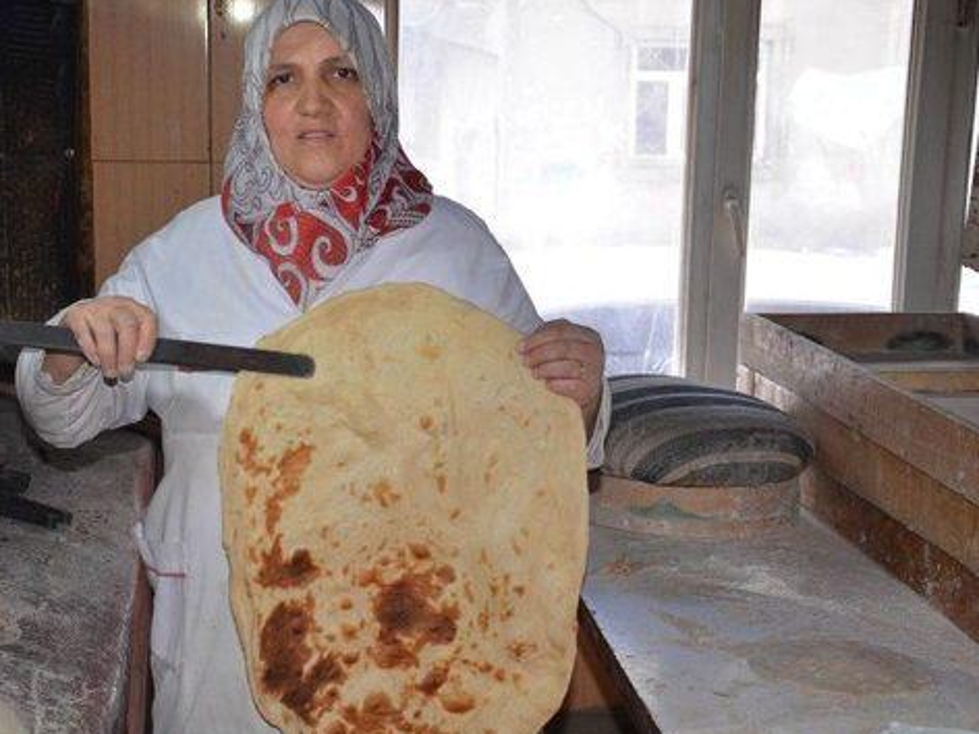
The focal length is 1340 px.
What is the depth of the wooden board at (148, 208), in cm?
337.5
